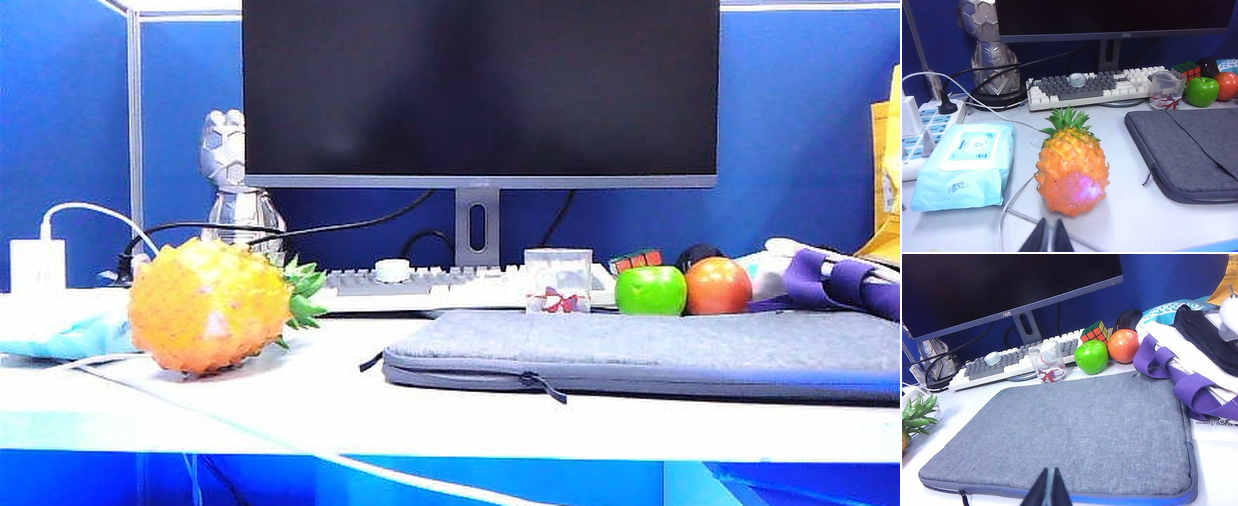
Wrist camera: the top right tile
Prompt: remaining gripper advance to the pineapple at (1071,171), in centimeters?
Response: 16.0

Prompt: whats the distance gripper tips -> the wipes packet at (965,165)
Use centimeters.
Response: 29.1

